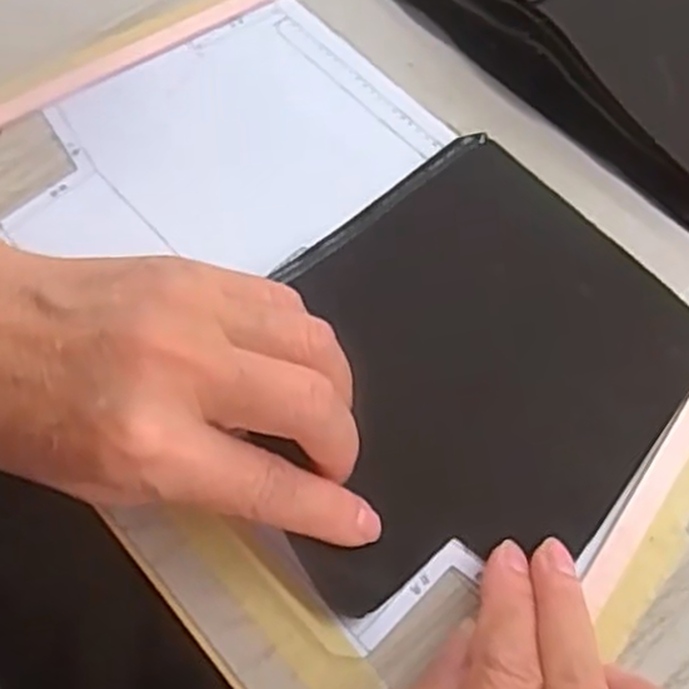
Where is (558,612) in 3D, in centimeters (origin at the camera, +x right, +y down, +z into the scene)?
(6.6, 8.1, 25.4)

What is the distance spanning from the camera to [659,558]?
278 millimetres

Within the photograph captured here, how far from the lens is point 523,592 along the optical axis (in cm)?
26.0

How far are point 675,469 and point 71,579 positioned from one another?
0.291 m

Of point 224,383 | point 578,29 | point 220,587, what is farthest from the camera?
point 578,29

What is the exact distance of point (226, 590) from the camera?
0.285 m

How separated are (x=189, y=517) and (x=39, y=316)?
0.086m

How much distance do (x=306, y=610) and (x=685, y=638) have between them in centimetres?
12.4

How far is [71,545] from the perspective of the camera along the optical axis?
1.406 ft

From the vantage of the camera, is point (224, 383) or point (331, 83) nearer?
point (224, 383)

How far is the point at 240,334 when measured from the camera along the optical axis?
0.821 ft

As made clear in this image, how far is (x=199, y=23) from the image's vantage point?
1.241 ft

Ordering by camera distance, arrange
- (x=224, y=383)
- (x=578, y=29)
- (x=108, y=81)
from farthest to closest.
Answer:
1. (x=108, y=81)
2. (x=578, y=29)
3. (x=224, y=383)

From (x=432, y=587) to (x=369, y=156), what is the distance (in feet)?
0.564

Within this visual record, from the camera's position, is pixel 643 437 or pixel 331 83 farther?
pixel 331 83

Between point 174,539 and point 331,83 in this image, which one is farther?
point 331,83

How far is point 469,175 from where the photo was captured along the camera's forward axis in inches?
13.13

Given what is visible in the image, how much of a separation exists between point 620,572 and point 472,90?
208mm

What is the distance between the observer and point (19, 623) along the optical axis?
423mm

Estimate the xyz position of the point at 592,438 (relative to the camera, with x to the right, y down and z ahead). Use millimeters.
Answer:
(89, 34, 292)

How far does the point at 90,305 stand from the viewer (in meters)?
0.250

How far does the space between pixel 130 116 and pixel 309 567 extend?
0.674 feet

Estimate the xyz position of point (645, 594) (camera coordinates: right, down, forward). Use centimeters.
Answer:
(10.1, 8.3, 27.5)
